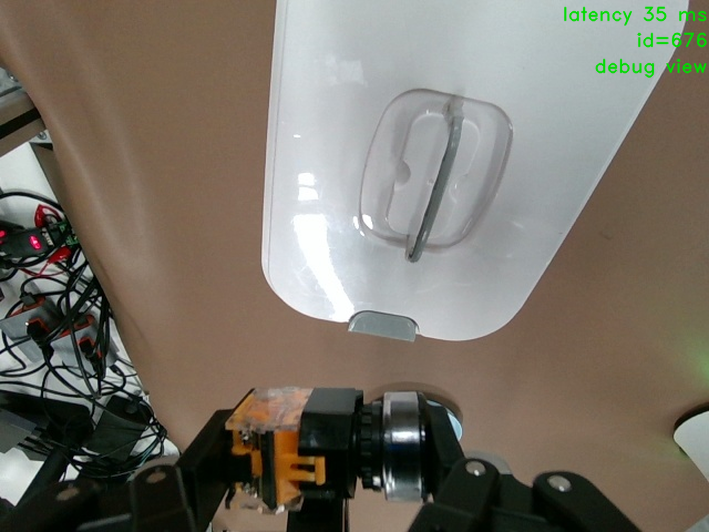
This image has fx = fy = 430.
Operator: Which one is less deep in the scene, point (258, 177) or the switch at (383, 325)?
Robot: switch at (383, 325)
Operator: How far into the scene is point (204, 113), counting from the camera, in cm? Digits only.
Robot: 44.5
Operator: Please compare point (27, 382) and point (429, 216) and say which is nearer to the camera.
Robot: point (429, 216)
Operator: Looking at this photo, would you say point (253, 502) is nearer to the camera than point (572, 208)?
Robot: yes
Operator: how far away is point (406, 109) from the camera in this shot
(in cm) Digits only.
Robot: 28.1
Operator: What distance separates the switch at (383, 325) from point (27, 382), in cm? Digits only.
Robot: 76.7
